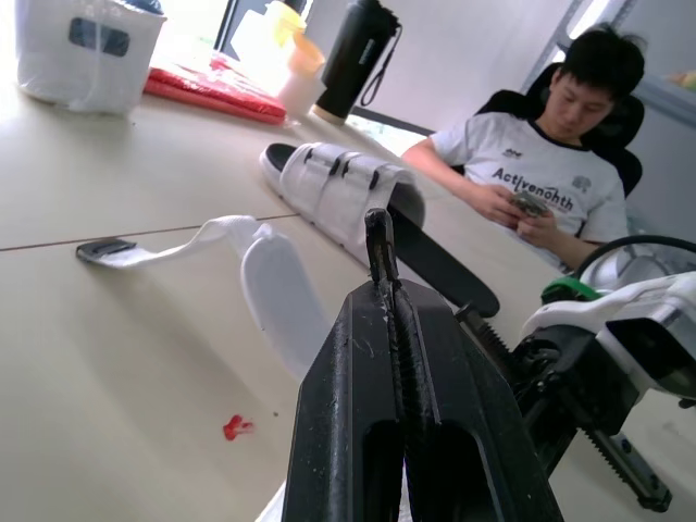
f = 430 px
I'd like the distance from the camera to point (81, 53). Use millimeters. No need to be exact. 307 millimeters
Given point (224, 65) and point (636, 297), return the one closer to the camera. Point (636, 297)
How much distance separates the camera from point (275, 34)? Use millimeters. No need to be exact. 564 millimeters
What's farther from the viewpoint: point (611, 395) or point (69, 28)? Point (69, 28)
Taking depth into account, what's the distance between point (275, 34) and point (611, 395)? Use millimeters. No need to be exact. 563 millimeters
